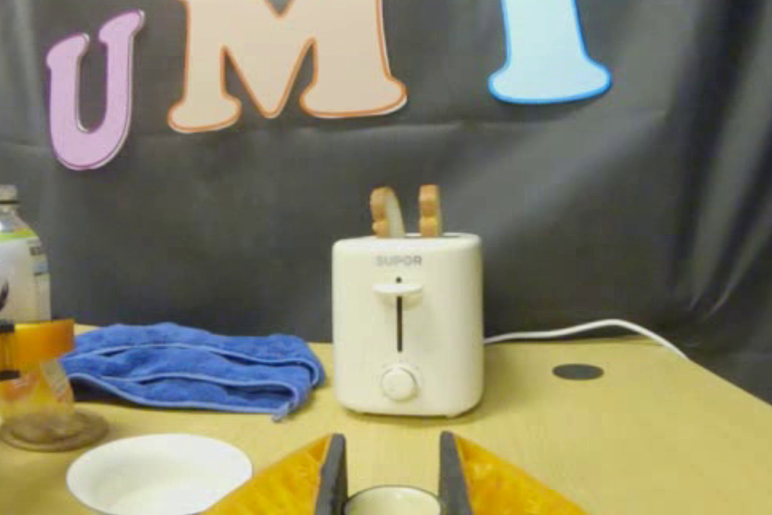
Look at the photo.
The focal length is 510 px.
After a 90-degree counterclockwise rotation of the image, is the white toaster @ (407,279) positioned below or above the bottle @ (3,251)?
above
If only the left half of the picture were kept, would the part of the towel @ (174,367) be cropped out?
no
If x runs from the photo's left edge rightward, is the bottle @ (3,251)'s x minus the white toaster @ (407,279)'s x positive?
no
